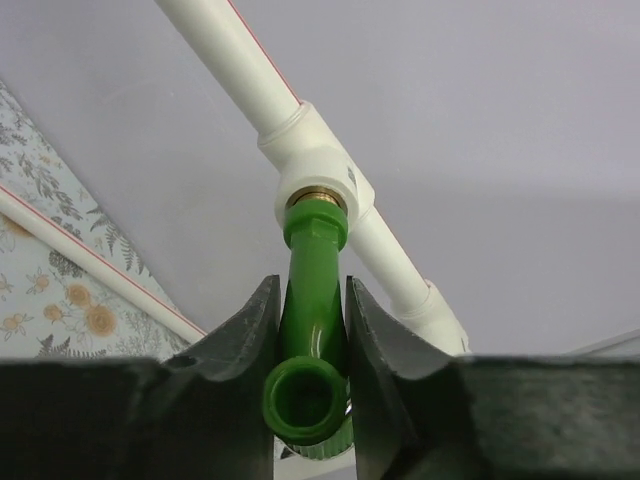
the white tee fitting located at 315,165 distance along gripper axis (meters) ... 0.056
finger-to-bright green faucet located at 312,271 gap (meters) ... 0.016
